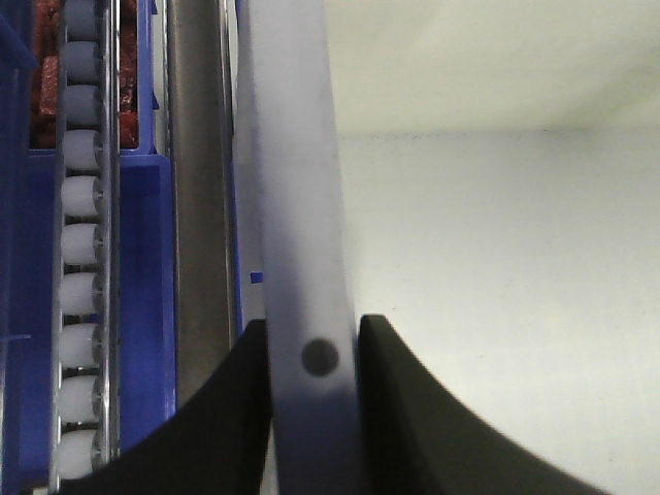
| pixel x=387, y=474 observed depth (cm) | 8.8 |
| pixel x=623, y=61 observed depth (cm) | 27.1 |
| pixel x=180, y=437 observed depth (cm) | 7.1 |
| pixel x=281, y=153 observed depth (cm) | 9.6 |
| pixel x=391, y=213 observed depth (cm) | 31.8 |
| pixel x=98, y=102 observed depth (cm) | 38.5 |
